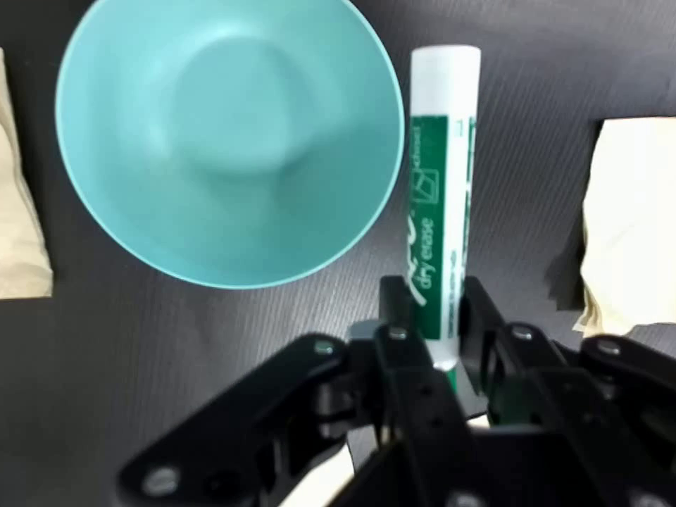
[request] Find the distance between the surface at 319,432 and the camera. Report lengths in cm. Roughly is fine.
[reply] 12 centimeters
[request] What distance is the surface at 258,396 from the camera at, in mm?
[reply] 102 millimeters
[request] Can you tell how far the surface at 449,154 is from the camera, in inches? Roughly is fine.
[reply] 5 inches
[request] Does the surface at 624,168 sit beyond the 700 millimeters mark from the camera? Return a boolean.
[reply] false
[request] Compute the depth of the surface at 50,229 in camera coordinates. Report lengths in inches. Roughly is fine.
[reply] 13 inches
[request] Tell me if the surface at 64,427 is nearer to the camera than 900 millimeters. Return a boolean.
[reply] true
